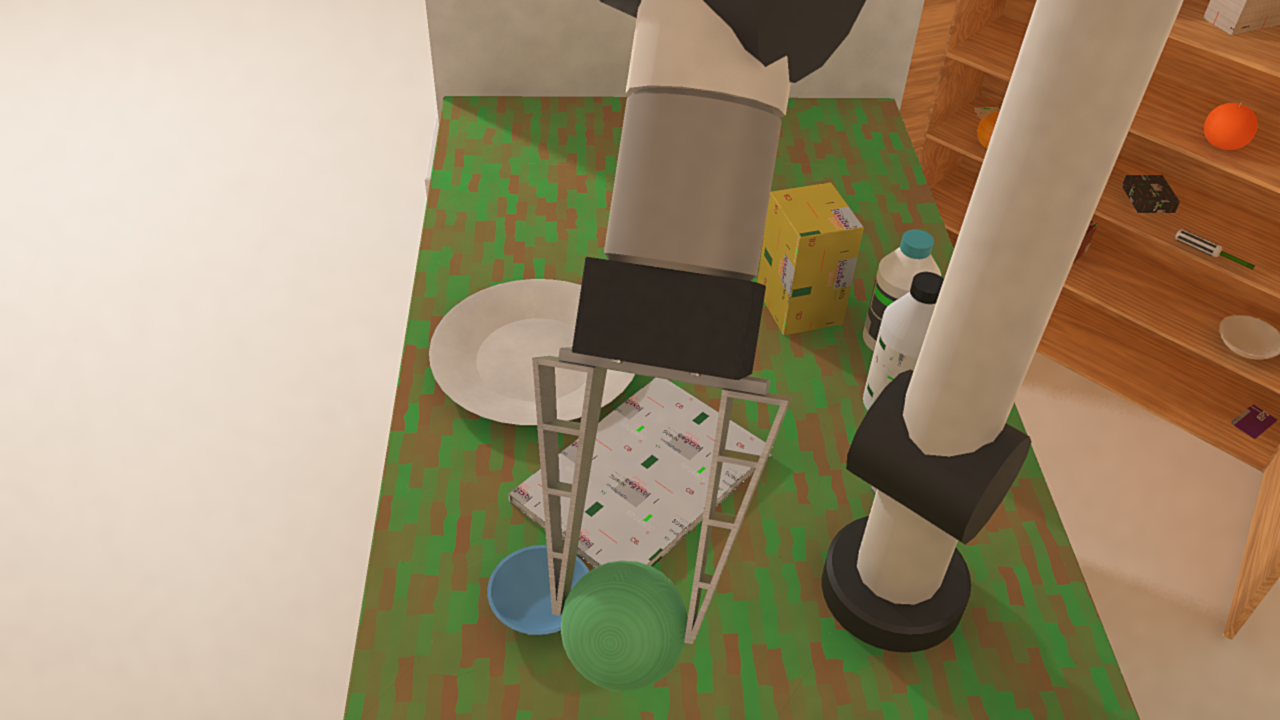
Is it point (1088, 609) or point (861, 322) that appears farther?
point (861, 322)

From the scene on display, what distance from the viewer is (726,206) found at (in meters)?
0.447

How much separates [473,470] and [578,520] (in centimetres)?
53.1

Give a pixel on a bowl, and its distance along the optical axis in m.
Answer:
(527, 591), 0.912 m

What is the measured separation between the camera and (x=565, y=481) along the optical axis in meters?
0.988

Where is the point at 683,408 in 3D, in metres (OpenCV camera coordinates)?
(0.042, 0.047, 1.057)

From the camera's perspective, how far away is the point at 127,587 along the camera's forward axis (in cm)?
182.1

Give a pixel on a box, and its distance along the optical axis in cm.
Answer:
(808,257), 108.4 cm

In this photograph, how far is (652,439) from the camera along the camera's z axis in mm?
1028

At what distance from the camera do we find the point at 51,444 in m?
2.037

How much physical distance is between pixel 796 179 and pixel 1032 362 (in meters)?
1.135

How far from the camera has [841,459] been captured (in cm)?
103.3

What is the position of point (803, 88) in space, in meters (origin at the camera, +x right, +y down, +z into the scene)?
(0.221, -0.368, 1.487)

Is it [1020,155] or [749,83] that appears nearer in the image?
[749,83]

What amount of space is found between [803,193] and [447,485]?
459mm

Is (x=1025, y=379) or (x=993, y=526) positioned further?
(x=1025, y=379)

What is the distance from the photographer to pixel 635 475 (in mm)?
996

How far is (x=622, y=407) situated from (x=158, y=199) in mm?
1939

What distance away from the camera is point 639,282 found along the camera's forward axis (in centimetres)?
45.4
